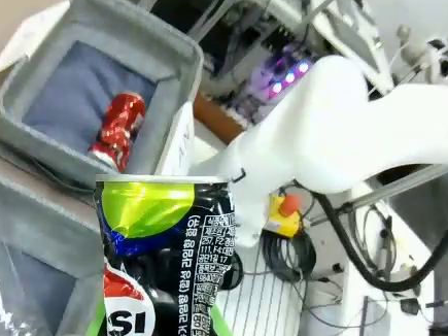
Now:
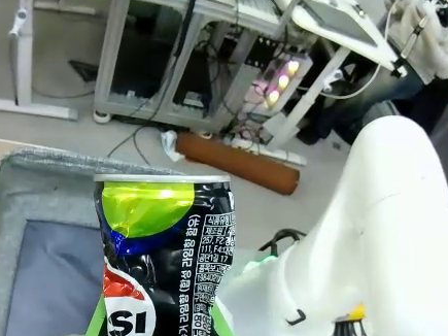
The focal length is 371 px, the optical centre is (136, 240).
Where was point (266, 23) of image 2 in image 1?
[290, 17]
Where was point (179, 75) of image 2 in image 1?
[202, 35]
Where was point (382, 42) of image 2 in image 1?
[385, 72]
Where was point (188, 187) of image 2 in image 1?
moved
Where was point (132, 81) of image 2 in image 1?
hidden
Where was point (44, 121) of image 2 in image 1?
hidden
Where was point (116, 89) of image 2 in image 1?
hidden
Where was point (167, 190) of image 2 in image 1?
moved
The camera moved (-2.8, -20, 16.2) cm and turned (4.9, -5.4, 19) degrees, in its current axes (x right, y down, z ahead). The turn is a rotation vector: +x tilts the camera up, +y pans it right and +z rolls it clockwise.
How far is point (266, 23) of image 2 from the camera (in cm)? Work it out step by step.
Same point in image 1: (290, 17)
Lens distortion: too large to triangulate
Depth by eye ≈ 100.2 cm
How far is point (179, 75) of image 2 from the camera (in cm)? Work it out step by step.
Same point in image 1: (202, 35)
Lens distortion: too large to triangulate
Depth by eye ≈ 128.9 cm
